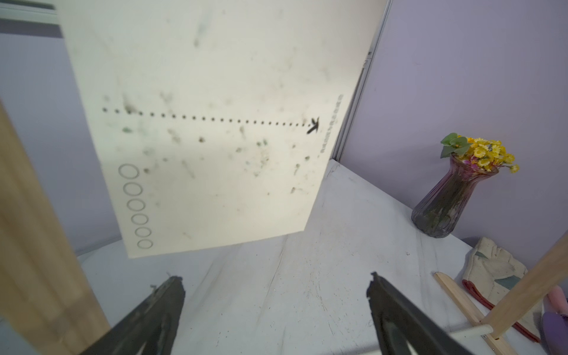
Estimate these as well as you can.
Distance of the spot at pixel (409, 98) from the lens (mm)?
656 mm
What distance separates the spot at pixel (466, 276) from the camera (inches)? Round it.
18 in
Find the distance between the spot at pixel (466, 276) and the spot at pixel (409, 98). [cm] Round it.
49 cm
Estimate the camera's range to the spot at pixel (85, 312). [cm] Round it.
12 cm
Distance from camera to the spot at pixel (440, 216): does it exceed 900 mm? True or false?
false
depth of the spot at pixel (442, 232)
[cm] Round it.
56 cm
